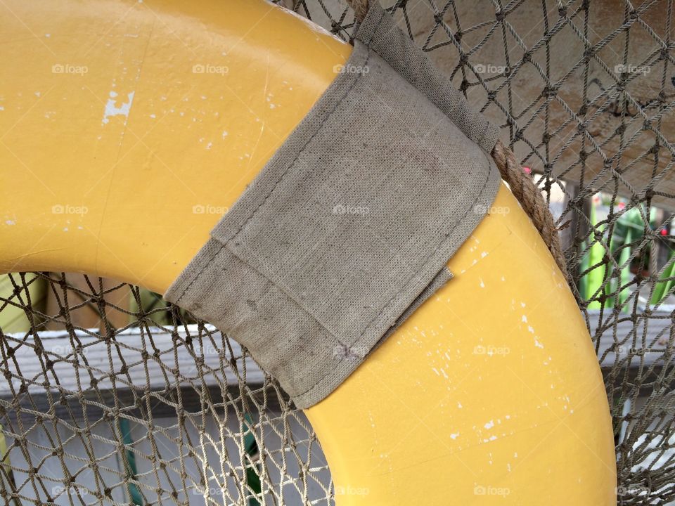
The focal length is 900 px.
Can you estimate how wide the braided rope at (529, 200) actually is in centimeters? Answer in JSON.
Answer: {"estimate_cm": 1.0}
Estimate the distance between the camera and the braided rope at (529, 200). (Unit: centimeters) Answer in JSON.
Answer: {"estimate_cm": 38.9}
